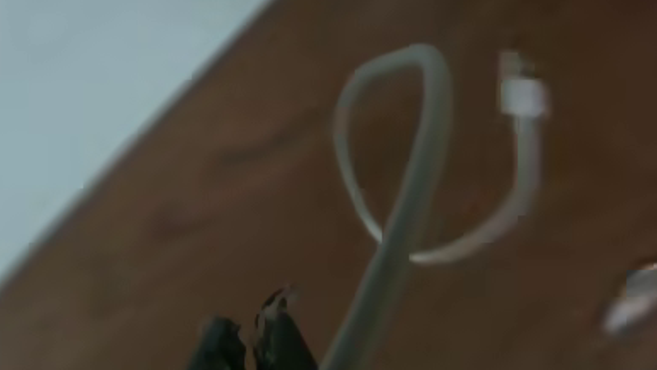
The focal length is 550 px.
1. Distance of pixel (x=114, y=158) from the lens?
44.5 cm
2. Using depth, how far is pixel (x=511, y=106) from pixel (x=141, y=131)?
27.8 cm
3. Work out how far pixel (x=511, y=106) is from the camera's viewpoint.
34.2 cm
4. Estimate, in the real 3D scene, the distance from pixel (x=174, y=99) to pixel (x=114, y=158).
7.4 cm
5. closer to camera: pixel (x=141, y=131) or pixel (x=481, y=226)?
pixel (x=481, y=226)
